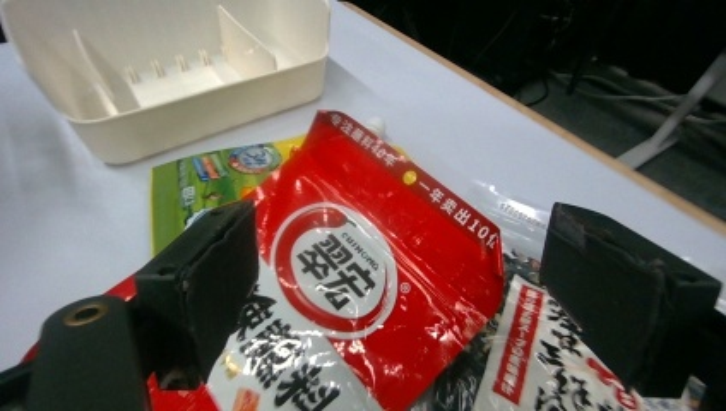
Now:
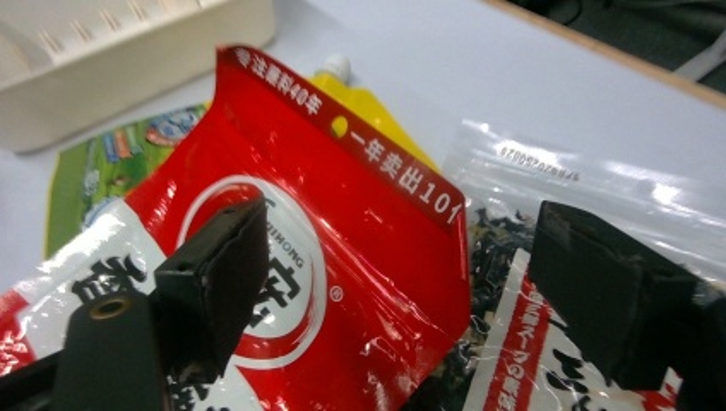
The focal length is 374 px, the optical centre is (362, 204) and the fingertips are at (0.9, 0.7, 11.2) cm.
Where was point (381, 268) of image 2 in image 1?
[439, 273]
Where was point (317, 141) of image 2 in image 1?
[392, 185]
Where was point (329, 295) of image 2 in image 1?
[399, 289]
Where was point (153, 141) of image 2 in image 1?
[236, 168]
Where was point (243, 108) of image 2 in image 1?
[331, 155]
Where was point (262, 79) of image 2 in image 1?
[348, 136]
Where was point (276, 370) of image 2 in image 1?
[356, 340]
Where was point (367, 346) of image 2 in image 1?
[427, 324]
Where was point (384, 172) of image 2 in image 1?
[443, 209]
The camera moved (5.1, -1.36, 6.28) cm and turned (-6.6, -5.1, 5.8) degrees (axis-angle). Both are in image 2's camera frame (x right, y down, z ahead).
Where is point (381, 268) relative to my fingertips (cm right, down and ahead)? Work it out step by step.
In image 1: (439, 273)
Lens distortion: small
Without the rotation = (439, 273) rotated by (6.6, 5.1, -5.8) degrees = (478, 220)
Parallax in x = 478 - 381 = 97 px
Pixels from centre = 478 - 362 = 116 px
Depth = (focal length * move right - pixels from centre * move ahead) / parallax = (374 * 5.1 - 116 * 6.28) / 97 = (1907.4 - 728.48) / 97 = 1178.92 / 97 = 12.2 cm
Right of the camera = (x - centre x) * depth / focal length = (381 - 362) * 12.2 / 374 = 0.6 cm
Down from the camera = (y - centre y) * depth / focal length = (268 - 204) * 12.2 / 374 = 2.1 cm
From the fingertips = (right, down, depth) - fingertips = (0.6, 2.1, 12.2) - (0.9, 0.7, 11.2) = (-0.3, 1.4, 1.0) cm
If I closed now, would that point be between the fingertips? maybe
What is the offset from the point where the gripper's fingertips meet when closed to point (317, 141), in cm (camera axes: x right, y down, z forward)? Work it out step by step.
In image 1: (392, 185)
Lens distortion: small
Without the rotation = (392, 185) rotated by (6.6, 5.1, -5.8) degrees = (422, 136)
Parallax in x = 422 - 317 = 105 px
Pixels from centre = 422 - 362 = 60 px
Depth = (focal length * move right - pixels from centre * move ahead) / parallax = (374 * 5.1 - 60 * 6.28) / 105 = (1907.4 - 376.8) / 105 = 1530.6 / 105 = 14.6 cm
Right of the camera = (x - centre x) * depth / focal length = (317 - 362) * 14.6 / 374 = -1.8 cm
Down from the camera = (y - centre y) * depth / focal length = (141 - 204) * 14.6 / 374 = -2.5 cm
From the fingertips = (right, down, depth) - fingertips = (-1.8, -2.5, 14.6) - (0.9, 0.7, 11.2) = (-2.7, -3.2, 3.4) cm
If I closed now, would that point be between the fingertips? no
